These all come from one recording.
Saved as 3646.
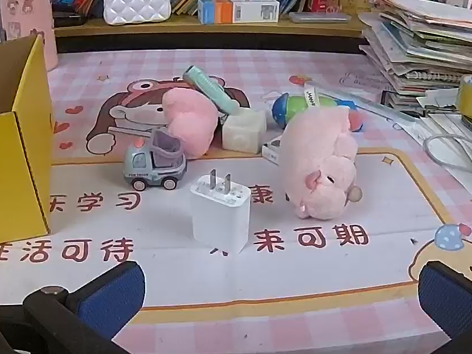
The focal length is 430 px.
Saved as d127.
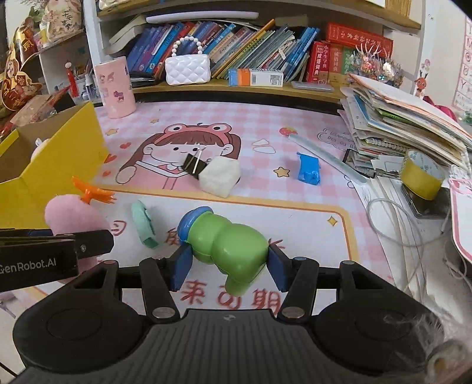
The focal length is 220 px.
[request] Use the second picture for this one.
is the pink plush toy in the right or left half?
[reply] left
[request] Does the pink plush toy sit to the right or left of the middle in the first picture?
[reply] right
